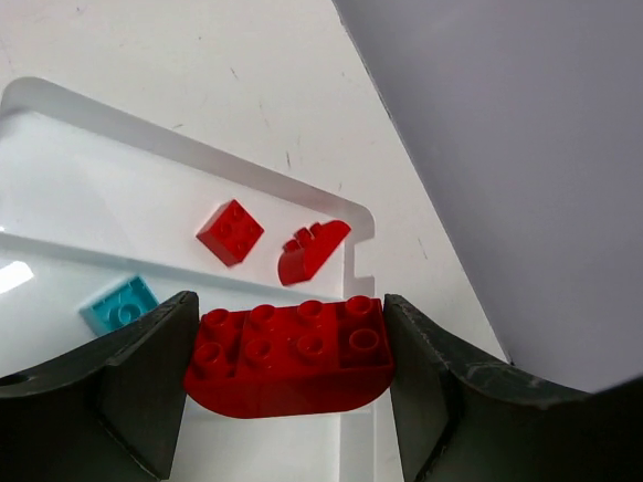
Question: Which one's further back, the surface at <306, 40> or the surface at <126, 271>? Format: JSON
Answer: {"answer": "surface at <306, 40>"}

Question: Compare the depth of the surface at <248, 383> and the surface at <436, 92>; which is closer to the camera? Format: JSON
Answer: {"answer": "surface at <248, 383>"}

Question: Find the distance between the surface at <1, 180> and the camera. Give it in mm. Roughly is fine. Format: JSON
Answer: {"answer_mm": 218}

